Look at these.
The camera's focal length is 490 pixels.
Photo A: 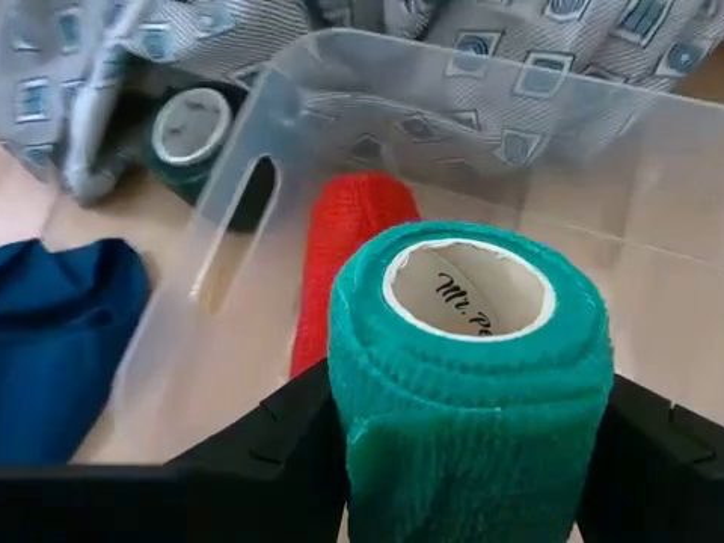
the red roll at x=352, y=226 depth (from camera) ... 17.1 cm.
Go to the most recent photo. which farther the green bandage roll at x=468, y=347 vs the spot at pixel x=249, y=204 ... The spot at pixel x=249, y=204.
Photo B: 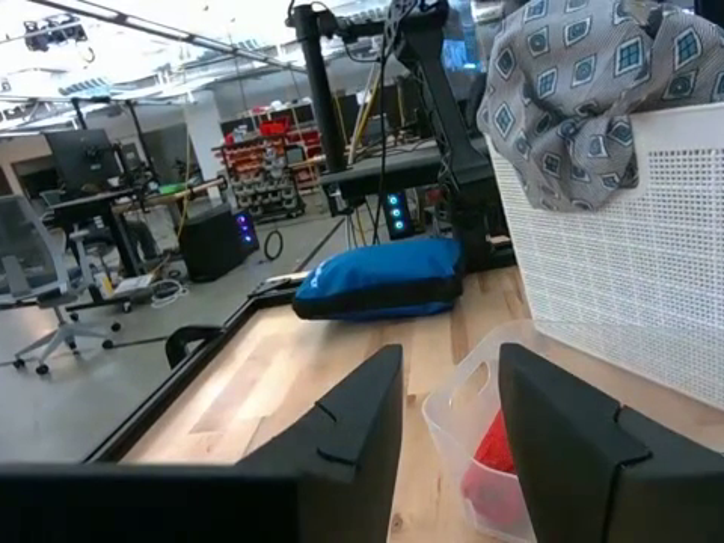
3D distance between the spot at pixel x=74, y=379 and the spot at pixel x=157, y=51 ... 384.3 cm.
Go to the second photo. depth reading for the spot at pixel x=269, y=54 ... 577.4 cm.
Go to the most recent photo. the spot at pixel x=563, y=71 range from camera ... 31.9 cm.
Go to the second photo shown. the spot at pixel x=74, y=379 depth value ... 330.5 cm.
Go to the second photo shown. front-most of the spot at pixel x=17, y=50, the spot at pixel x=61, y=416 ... The spot at pixel x=61, y=416.
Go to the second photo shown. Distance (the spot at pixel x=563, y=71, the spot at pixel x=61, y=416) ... 321.6 cm.
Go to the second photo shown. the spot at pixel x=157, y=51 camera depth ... 555.5 cm.
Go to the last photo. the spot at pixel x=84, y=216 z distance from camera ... 384.0 cm.
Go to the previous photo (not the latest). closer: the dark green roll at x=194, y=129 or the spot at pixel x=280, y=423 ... The spot at pixel x=280, y=423.
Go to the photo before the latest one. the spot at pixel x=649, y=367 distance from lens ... 18.1 cm.
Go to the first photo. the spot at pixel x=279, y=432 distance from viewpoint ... 6.7 cm.
